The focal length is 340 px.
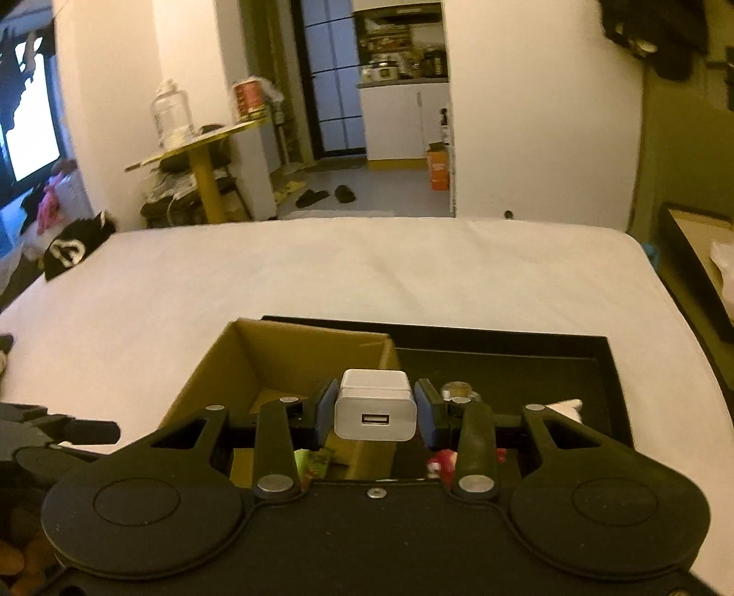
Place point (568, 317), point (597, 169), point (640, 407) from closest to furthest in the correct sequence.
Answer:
1. point (640, 407)
2. point (568, 317)
3. point (597, 169)

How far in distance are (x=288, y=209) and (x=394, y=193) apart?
2.330 feet

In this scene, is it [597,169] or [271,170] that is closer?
[597,169]

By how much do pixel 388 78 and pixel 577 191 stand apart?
1.775m

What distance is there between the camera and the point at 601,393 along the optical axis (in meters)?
0.295

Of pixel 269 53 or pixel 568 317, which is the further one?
pixel 269 53

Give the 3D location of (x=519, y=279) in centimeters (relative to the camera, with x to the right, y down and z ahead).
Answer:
(21.4, -3.5, 48.3)

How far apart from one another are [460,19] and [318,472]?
1.585 m

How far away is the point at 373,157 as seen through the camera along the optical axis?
270.9cm

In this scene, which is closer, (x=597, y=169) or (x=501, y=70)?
(x=501, y=70)

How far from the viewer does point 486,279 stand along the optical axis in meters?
0.492

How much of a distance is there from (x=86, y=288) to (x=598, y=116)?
1.980 m

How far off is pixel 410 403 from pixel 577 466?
0.070 m

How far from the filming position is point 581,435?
2.71 inches

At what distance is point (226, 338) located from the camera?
0.292m

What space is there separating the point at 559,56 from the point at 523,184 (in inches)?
25.69

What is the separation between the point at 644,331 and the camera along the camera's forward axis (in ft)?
1.147

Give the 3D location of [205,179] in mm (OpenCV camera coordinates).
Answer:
(-611, -437, 1044)

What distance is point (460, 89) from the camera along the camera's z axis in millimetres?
1237

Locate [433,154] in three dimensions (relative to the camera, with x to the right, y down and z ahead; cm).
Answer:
(35.9, -95.7, 203.7)

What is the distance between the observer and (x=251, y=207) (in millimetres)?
1826

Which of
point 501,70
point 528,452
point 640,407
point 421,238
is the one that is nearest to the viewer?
point 528,452

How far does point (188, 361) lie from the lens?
413mm
